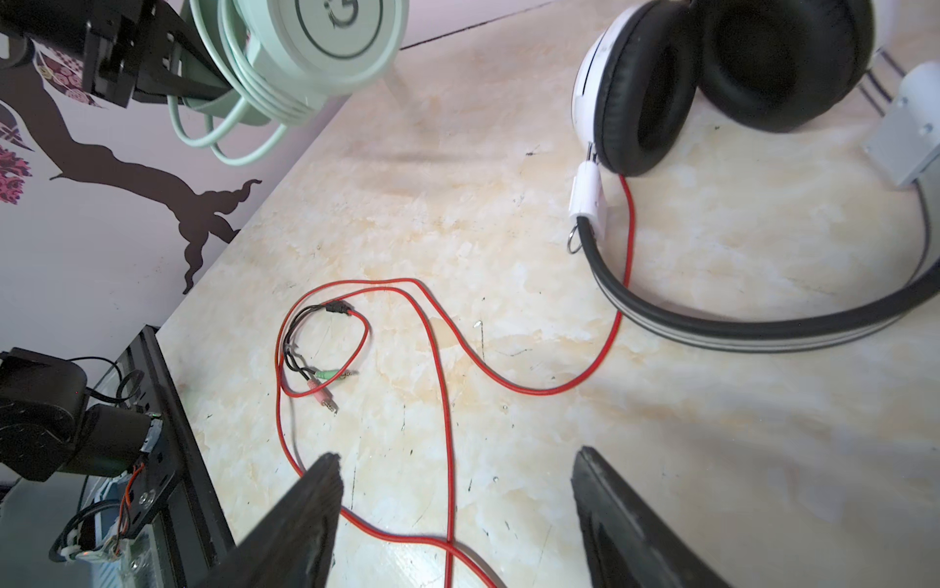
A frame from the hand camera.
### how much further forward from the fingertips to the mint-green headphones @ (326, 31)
Approximately 17.9 cm

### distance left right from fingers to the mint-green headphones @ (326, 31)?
Left: 7.5 cm

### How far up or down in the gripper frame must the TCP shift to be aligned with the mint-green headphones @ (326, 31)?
Up: 12.3 cm

